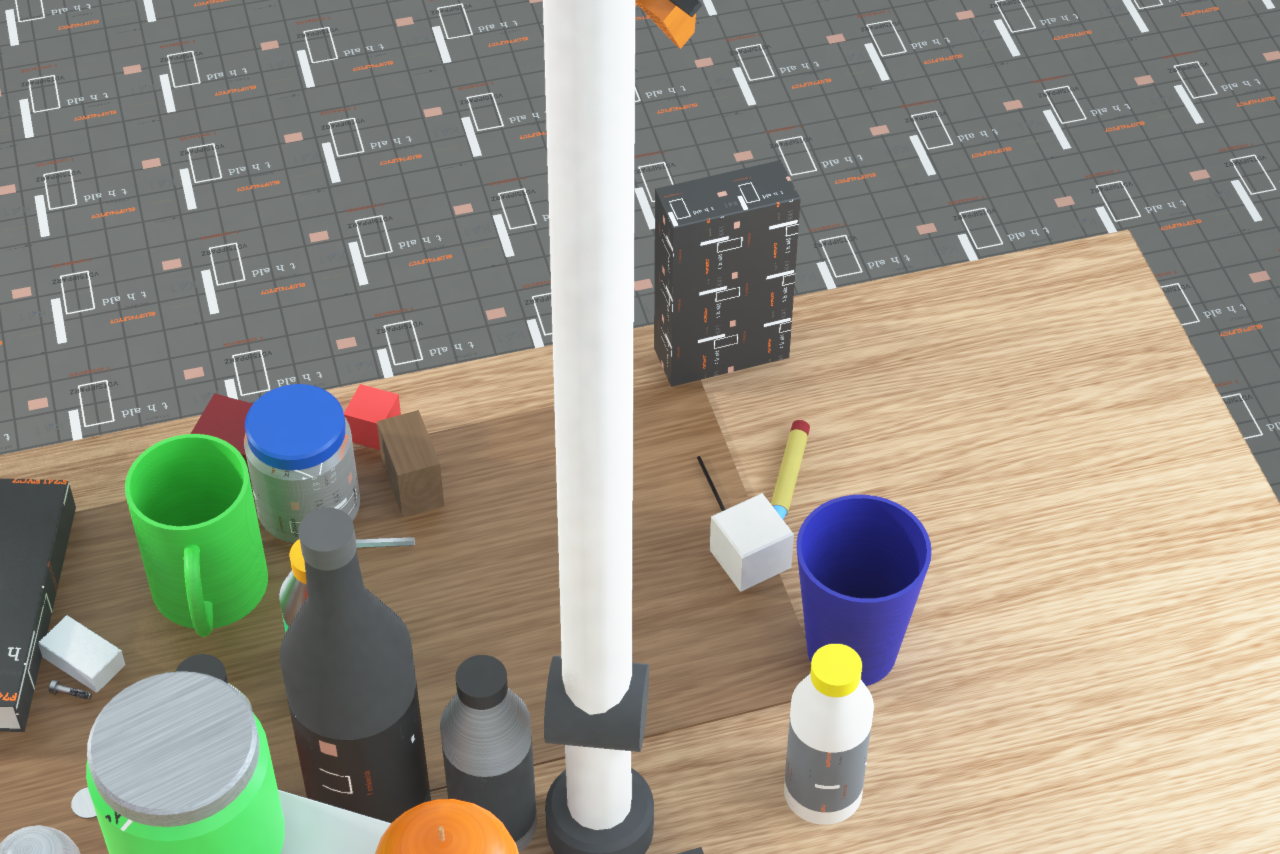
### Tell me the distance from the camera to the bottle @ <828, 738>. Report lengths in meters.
1.5 meters

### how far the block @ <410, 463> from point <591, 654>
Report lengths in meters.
0.3 meters

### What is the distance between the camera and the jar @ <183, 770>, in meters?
1.2 meters

